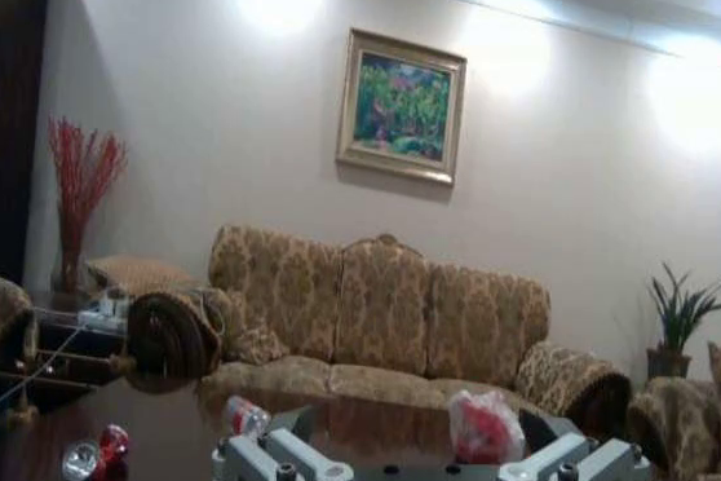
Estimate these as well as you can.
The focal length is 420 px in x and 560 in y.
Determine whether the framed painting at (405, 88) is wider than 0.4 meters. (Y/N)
Y

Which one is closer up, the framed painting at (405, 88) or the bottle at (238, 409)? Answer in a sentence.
The bottle sits closer.

